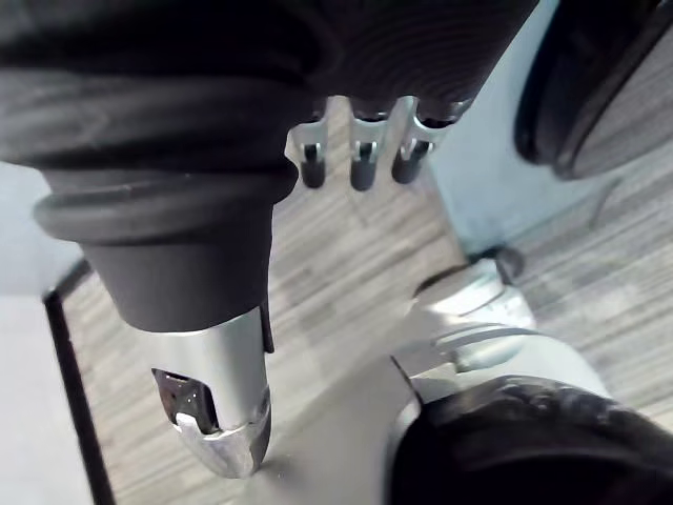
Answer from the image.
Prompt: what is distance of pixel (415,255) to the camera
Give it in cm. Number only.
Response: 56

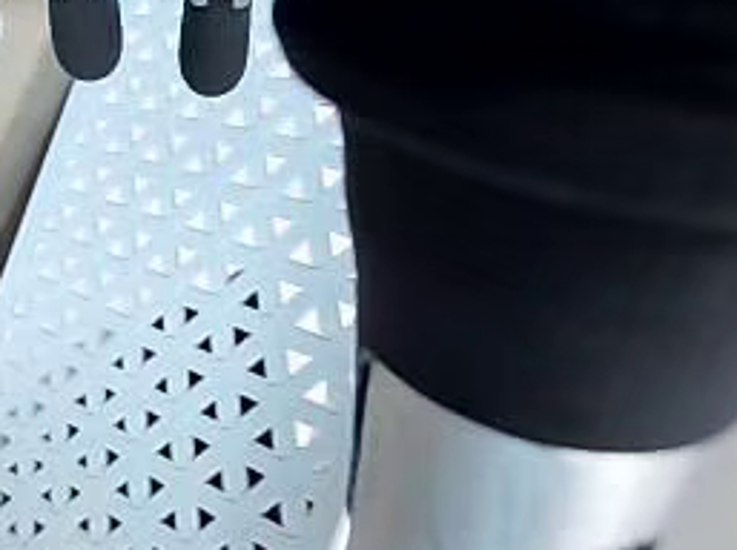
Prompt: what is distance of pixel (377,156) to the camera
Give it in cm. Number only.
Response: 7

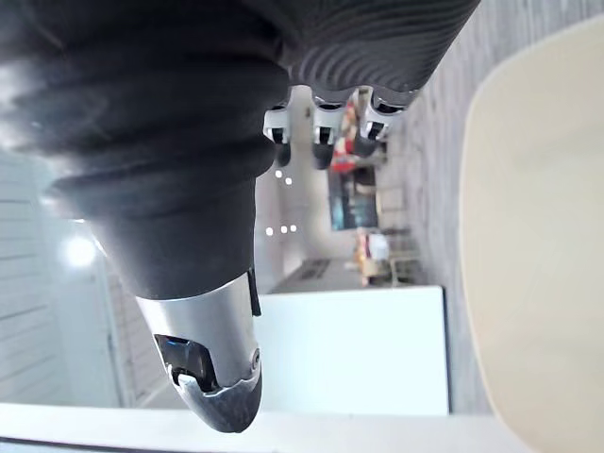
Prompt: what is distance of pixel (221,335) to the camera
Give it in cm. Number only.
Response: 7

